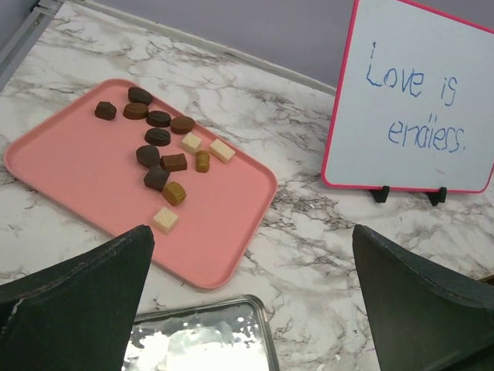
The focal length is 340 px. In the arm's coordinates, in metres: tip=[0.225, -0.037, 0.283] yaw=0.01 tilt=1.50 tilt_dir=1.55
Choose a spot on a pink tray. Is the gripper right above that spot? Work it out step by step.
Pink tray: pixel (71, 158)
Going straight down, the gripper lands at: (164, 348)
Gap right in the picture ~ -0.152 m
Gap up in the picture ~ 0.213 m
Picture right, in the arm's axes = (cos(yaw), sin(yaw)) = (cos(0.01), sin(0.01)) = (1.000, 0.010)
Picture up, in the arm's axes = (-sin(yaw), cos(yaw)) = (-0.010, 1.000)
Move = gap right * picture right + gap up * picture up = -0.152 * (1.000, 0.010) + 0.213 * (-0.010, 1.000) = (-0.154, 0.211) m
New position = tip + move = (0.225, -0.037) + (-0.154, 0.211) = (0.071, 0.174) m
Length of the move = sqrt((-0.154)**2 + 0.211**2) = 0.261 m
Lined up (within 0.02 m)? 0.261 >= 0.02, so no
